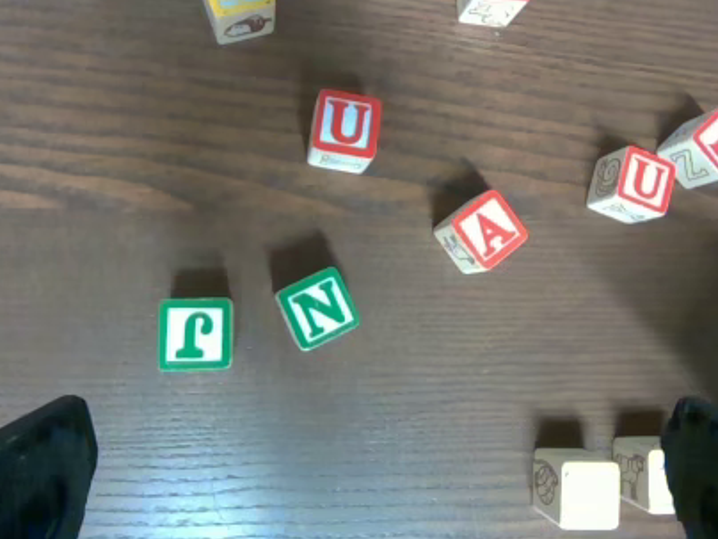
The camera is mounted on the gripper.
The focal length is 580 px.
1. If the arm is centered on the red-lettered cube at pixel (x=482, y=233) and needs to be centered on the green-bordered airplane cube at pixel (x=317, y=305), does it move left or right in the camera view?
left
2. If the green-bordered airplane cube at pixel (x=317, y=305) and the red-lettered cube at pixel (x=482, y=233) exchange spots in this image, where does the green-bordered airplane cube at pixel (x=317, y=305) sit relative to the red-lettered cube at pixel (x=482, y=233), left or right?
right
